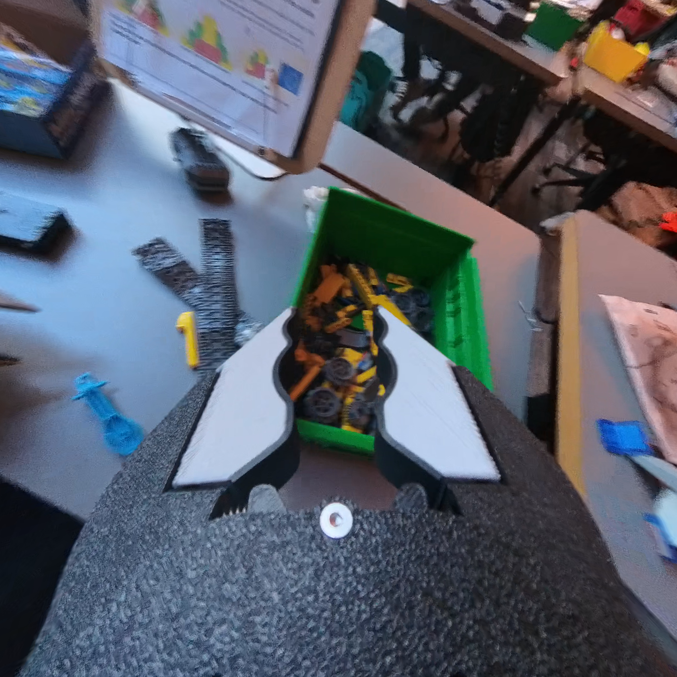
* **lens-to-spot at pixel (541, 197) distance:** 213cm
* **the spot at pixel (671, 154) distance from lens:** 126cm
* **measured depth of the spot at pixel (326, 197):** 36cm
